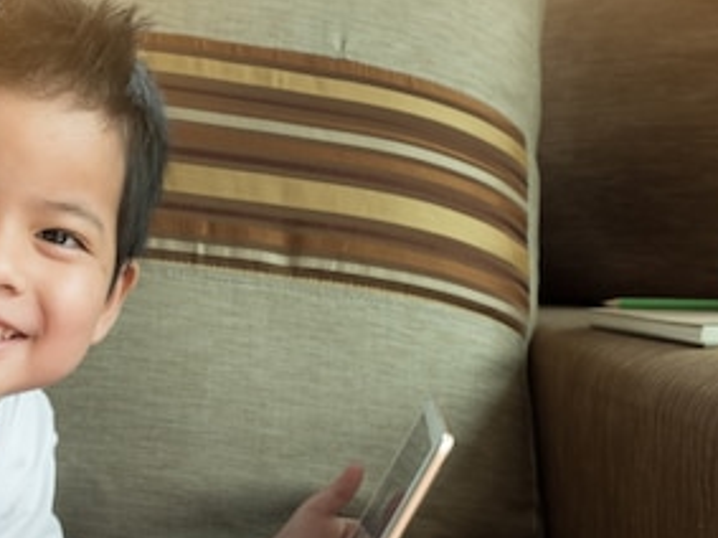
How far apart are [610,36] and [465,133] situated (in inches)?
12.5

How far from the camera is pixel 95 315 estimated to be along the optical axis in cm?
93

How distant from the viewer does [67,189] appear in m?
0.89

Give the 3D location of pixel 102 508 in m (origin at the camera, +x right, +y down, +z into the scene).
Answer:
(-0.18, 0.17, 1.11)

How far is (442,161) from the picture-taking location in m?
1.21

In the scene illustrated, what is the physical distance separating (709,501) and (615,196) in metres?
0.61

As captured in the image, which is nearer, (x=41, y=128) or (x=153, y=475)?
(x=41, y=128)

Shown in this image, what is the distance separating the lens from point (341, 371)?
1.13 m

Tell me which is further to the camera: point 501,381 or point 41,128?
point 501,381

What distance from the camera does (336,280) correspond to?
115cm

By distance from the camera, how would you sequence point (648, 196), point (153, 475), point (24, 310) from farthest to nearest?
point (648, 196), point (153, 475), point (24, 310)

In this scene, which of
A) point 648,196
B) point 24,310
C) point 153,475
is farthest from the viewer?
point 648,196

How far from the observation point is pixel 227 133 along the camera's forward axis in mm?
1163

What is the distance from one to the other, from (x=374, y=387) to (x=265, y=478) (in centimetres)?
10

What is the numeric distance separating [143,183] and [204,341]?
172 mm

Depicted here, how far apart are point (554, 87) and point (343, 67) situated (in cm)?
37

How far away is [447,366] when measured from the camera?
45.8 inches

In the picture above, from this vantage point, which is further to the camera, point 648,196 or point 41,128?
point 648,196

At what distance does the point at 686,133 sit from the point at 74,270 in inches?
28.5

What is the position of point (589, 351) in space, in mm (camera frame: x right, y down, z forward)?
(165, 59, 1120)

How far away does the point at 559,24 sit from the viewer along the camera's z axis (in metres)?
1.51

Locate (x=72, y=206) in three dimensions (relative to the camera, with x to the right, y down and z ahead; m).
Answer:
(-0.17, -0.04, 0.90)

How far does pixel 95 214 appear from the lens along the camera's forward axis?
91 cm
